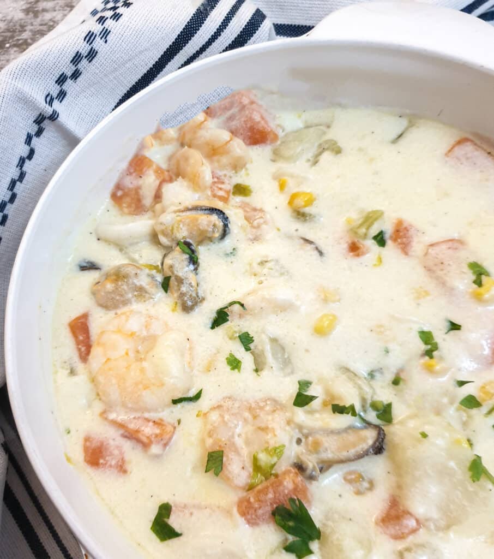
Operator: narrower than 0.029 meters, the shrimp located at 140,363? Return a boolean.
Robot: false
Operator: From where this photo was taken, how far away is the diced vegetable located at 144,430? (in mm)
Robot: 312 millimeters
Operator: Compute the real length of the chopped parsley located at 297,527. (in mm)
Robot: 22 millimeters
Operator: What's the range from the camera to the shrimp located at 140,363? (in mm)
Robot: 317 millimeters
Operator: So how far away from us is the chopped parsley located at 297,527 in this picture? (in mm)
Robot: 292 millimeters
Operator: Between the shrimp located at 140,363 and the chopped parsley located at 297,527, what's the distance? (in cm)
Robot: 8.8 centimeters
